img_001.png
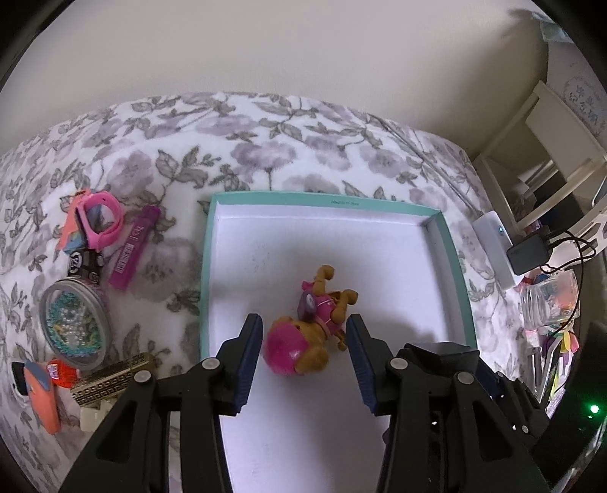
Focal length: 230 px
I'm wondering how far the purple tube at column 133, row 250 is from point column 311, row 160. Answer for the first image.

About 205 mm

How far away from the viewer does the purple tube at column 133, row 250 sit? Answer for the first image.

About 160 mm

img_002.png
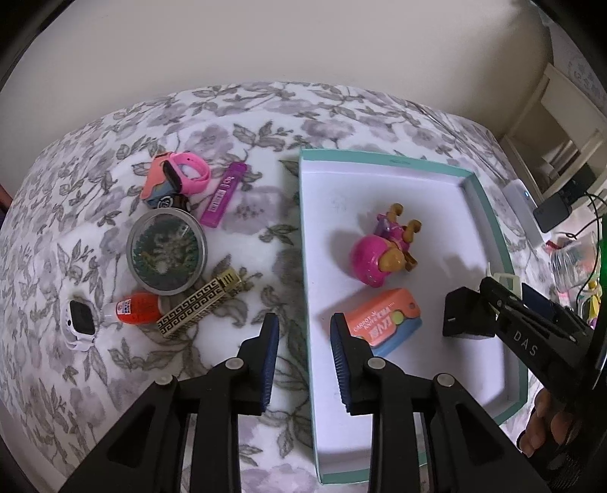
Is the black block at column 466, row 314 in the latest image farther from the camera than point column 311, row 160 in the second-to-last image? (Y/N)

N

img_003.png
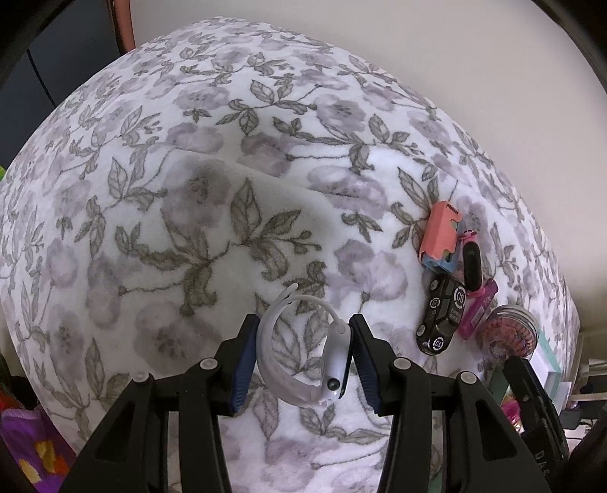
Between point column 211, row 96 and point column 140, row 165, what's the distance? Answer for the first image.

About 162 mm

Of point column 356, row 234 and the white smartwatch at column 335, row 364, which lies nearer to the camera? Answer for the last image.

The white smartwatch at column 335, row 364

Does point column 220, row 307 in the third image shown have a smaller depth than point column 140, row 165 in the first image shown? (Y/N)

Y

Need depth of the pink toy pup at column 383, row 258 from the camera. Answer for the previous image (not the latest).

About 162 mm

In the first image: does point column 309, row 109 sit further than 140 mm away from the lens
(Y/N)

Y

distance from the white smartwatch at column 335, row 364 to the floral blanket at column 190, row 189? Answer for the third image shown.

About 173 mm

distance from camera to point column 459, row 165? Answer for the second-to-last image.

About 274 mm

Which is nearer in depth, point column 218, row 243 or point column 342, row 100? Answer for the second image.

Point column 218, row 243

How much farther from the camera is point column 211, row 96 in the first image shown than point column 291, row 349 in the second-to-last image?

95 mm

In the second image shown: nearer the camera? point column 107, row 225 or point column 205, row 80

Point column 107, row 225

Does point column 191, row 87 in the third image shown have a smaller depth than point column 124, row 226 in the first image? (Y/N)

N

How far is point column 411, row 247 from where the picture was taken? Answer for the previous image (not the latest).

About 211 mm

